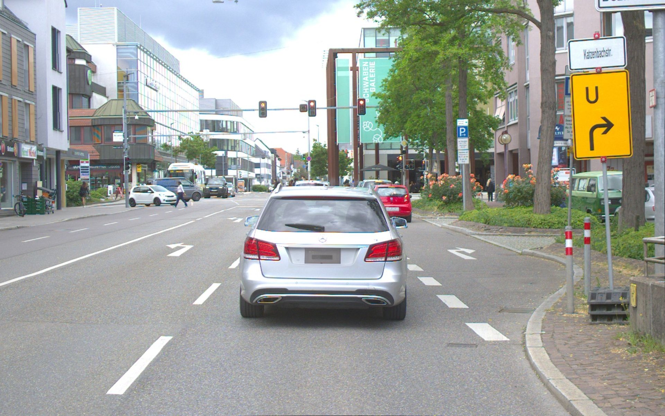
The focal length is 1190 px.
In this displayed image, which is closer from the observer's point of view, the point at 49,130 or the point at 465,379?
the point at 465,379

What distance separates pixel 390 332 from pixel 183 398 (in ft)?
13.7

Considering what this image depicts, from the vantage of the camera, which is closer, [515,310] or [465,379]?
[465,379]

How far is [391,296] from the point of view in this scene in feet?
39.1

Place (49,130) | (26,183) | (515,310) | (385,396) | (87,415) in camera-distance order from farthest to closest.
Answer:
(49,130) > (26,183) > (515,310) > (385,396) > (87,415)

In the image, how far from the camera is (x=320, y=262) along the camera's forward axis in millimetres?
12084

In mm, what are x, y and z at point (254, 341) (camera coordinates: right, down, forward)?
(-740, 1333, 11562)

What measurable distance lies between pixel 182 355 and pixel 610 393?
3866mm

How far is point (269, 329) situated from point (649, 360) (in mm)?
4191

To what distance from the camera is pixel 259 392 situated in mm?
8748

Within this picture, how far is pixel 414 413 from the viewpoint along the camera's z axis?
26.3 ft

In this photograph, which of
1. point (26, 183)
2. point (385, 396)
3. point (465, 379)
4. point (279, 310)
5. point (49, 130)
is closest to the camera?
point (385, 396)

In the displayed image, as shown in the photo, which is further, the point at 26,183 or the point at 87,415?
the point at 26,183

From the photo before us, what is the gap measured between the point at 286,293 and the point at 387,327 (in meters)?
1.45

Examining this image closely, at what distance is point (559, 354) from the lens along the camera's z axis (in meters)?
10.5

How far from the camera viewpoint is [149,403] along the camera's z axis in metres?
8.27

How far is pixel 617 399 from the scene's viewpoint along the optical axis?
27.1ft

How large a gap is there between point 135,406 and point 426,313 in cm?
653

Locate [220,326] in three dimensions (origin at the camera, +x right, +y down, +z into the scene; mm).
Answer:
(-1170, 1294, 12673)

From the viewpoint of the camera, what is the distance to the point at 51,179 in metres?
61.2

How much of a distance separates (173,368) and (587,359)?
3.53m

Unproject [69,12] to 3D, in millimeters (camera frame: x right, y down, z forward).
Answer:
(-14368, -10441, 65297)

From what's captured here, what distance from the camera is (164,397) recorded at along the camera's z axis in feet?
28.0
